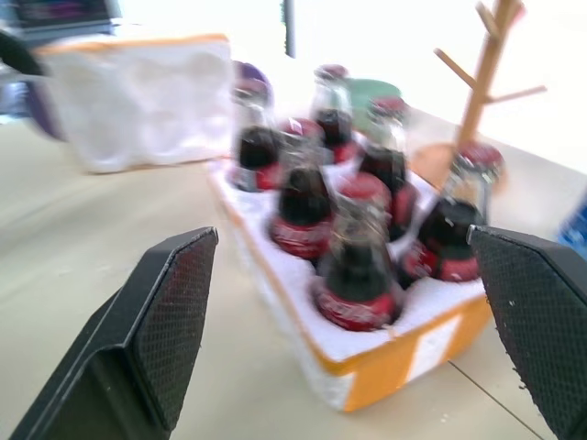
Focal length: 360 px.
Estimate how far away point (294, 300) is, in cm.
25.2
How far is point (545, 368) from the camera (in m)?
0.070
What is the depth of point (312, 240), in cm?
27.5
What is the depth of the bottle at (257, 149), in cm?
32.1
